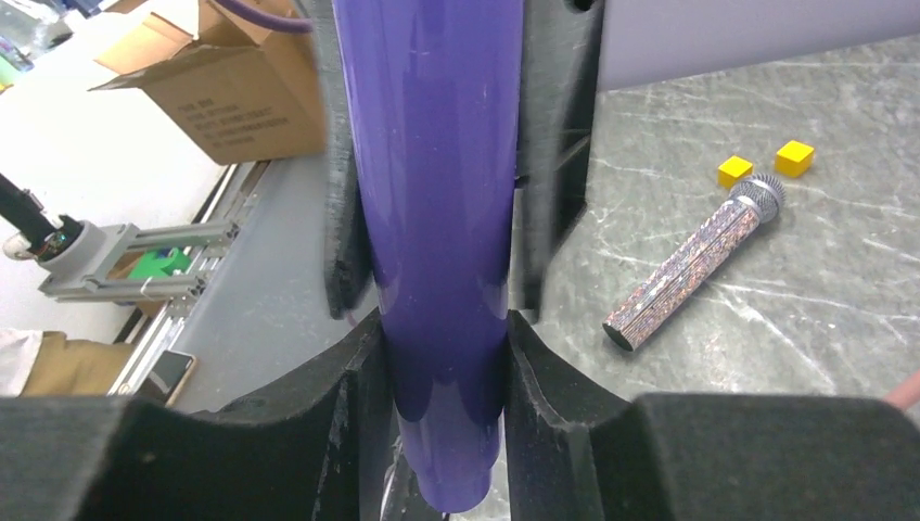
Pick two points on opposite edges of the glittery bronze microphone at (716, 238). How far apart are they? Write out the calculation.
Physical span: about 23.1 cm
Opposite edges: (614, 341), (777, 178)
Span in pixels = sqrt((777 - 614)^2 + (341 - 178)^2) = 231 px
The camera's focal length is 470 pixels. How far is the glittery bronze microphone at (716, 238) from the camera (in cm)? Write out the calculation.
Distance = focal length * physical span / span in pixels = 470 * 23.1 / 231 = 47.0 cm
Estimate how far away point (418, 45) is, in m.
0.074
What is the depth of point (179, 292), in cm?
76.2
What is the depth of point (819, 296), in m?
0.425
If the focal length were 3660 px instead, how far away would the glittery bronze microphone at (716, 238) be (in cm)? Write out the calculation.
Distance = focal length * physical span / span in pixels = 3660 * 23.1 / 231 = 366.0 cm
